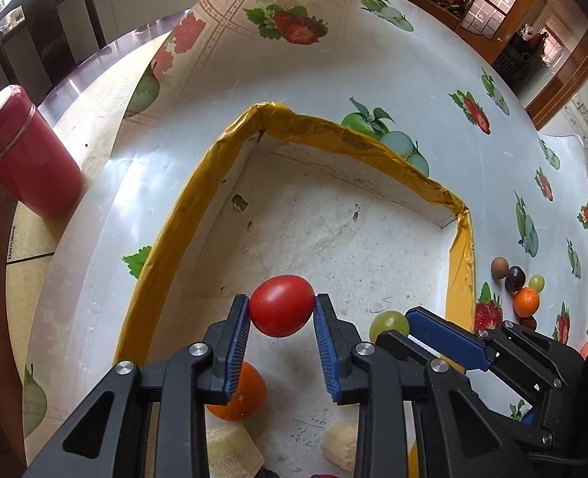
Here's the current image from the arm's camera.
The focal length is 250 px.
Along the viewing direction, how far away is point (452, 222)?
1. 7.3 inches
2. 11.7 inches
1
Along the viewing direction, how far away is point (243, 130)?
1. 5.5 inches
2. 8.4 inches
1
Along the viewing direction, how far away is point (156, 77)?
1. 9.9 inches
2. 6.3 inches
2
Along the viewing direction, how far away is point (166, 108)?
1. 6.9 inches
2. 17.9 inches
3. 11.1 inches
1
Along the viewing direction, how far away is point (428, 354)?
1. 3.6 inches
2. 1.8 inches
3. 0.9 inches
1
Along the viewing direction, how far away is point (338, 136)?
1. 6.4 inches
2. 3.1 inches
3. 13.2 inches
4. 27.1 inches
1
